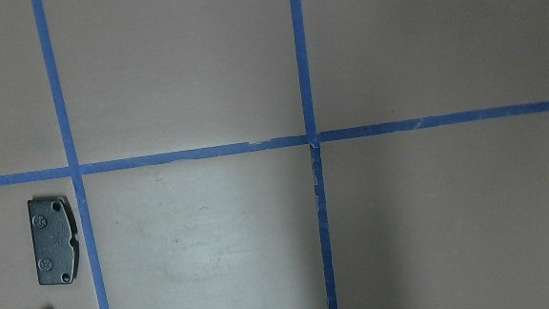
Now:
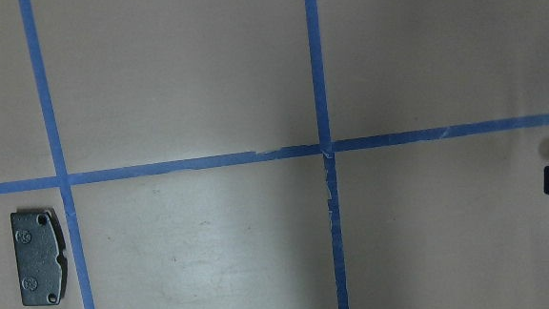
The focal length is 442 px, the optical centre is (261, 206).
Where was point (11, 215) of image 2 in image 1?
[28, 202]
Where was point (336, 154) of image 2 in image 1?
[321, 144]
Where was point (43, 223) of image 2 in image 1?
[57, 209]
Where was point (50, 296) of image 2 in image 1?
[64, 275]
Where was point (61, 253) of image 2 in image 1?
[73, 236]
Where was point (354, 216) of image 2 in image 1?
[338, 200]
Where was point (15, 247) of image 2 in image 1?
[32, 231]
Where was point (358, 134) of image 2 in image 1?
[341, 126]
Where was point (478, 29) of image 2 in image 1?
[448, 29]
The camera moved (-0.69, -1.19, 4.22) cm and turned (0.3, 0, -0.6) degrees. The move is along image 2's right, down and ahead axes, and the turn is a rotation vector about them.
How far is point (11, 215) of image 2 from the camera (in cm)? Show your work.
Match in image 1: (28, 202)
Lens distortion: small
Without the rotation = (28, 202) rotated by (-0.3, 0, 0.6) degrees = (28, 202)
Parallax in x = 28 - 11 = 17 px
Pixels from centre = 28 - 261 = -233 px
Depth = (focal length * move right - pixels from centre * move ahead) / parallax = (442 * (-0.69) - (-233) * 4.22) / 17 = (-304.98 - (-983.26)) / 17 = 678.28 / 17 = 39.9 cm
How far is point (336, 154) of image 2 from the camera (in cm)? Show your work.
Match in image 1: (321, 144)
Lens distortion: small
Without the rotation = (321, 144) rotated by (-0.3, 0, 0.6) degrees = (322, 147)
Parallax in x = 322 - 336 = -14 px
Pixels from centre = 322 - 261 = 61 px
Depth = (focal length * move right - pixels from centre * move ahead) / parallax = (442 * (-0.69) - 61 * 4.22) / (-14) = (-304.98 - 257.42) / (-14) = -562.4 / (-14) = 40.2 cm
